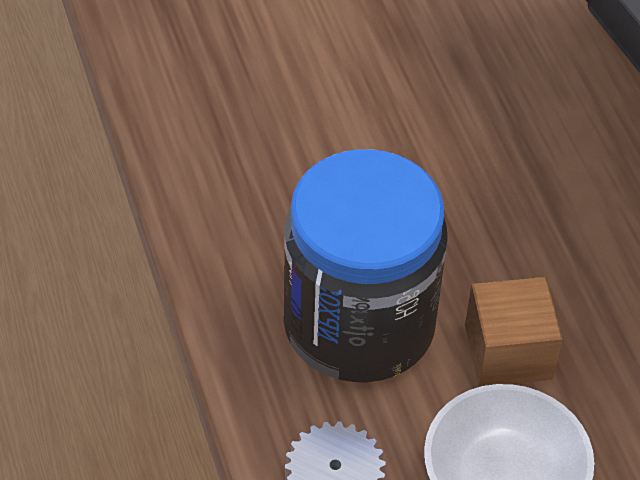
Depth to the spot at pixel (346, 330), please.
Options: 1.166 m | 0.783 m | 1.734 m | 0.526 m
0.783 m
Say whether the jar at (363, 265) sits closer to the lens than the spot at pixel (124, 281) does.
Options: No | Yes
Yes
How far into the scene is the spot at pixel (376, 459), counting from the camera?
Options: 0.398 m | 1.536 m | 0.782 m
0.782 m
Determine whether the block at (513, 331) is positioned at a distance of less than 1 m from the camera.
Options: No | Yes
Yes
